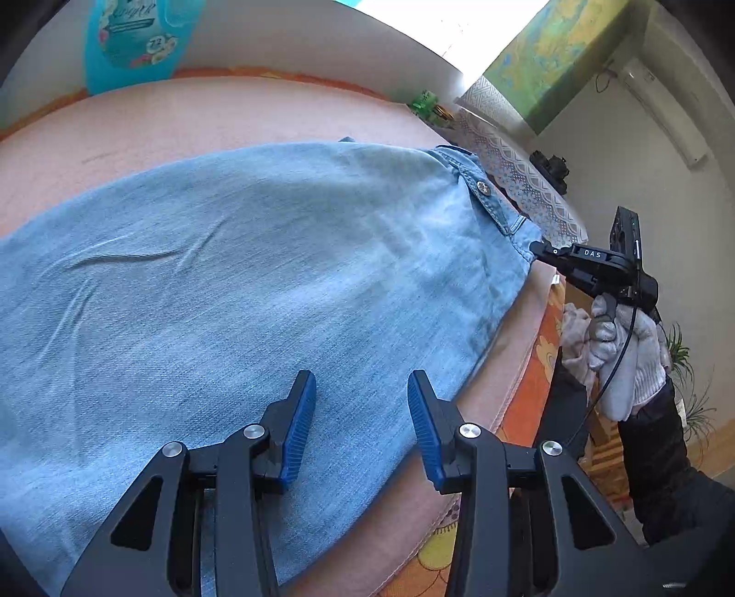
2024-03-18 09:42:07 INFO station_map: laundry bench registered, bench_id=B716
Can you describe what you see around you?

A light blue denim garment is spread over a pinkish surface, with my black, blue-padded jaws above it. On the right, a gloved hand holds a black device at the far end of the garment, near its metal button. There is a blue bottle at the top left, and some spiky green leaves are visible on the right.

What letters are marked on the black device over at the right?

The letters DAS are printed on it in white.

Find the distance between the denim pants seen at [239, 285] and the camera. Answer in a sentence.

The distance from the camera to the denim pants seen at [239, 285] is 123 millimetres.

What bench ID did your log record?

The log recorded the bench ID as B716.

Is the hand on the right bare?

No, it is wearing a light-coloured glove.

